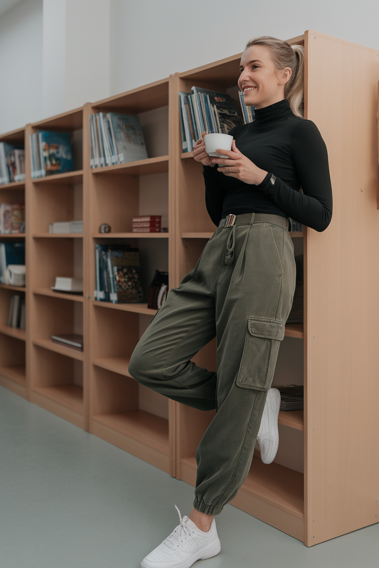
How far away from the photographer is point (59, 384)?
3.90 meters

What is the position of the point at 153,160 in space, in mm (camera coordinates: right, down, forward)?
(-170, -582, 2610)

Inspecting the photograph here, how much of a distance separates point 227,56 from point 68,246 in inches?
71.4

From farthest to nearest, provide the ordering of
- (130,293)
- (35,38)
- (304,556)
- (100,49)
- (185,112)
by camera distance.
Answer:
(35,38), (100,49), (130,293), (185,112), (304,556)

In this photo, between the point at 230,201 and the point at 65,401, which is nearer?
the point at 230,201

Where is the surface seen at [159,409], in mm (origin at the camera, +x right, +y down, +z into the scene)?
(-169, 712, 3144)

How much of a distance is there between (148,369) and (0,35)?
4569 millimetres

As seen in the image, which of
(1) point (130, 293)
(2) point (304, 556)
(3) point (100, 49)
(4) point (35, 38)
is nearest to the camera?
(2) point (304, 556)

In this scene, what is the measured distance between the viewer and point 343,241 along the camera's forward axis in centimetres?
195

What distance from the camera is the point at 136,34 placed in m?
3.46

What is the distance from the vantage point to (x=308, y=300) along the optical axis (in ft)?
6.11

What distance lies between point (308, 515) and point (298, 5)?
2.02 meters

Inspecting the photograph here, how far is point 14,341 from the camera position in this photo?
4535mm

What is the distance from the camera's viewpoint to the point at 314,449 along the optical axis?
189 cm

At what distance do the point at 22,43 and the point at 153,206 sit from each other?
268cm

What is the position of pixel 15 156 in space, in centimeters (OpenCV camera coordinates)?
(-129, -94, 407)

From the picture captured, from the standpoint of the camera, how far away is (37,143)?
371cm

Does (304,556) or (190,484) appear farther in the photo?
(190,484)

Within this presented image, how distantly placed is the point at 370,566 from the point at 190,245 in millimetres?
1414

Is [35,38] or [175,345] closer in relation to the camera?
[175,345]

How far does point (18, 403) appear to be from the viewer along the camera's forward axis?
3741 millimetres

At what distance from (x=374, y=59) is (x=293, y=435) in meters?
1.54

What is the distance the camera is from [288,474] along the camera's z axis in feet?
7.63
